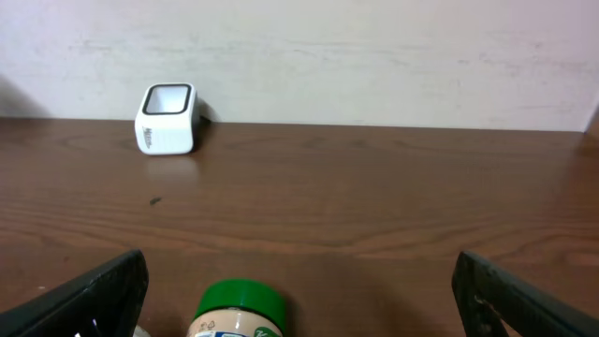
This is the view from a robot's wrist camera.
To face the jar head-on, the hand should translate 4cm to the left and 9cm down.
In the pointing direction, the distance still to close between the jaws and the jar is 7cm.
